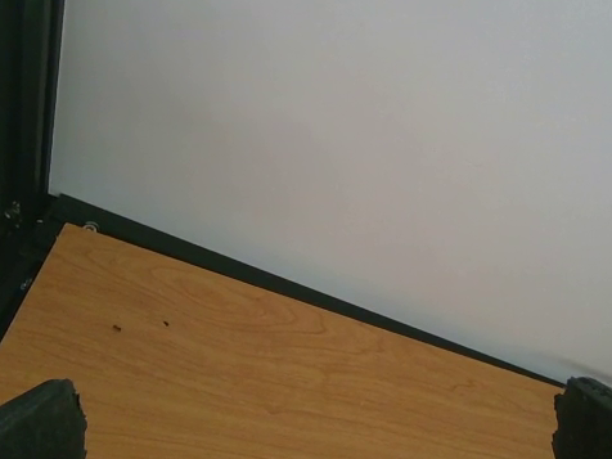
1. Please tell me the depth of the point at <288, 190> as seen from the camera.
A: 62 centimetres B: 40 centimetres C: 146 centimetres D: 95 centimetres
B
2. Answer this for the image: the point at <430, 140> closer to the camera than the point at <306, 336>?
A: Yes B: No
A
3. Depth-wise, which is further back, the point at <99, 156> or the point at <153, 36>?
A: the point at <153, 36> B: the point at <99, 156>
B
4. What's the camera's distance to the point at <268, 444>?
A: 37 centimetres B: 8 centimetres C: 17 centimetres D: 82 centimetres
A
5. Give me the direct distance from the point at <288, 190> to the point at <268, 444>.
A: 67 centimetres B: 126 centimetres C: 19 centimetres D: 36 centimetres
C
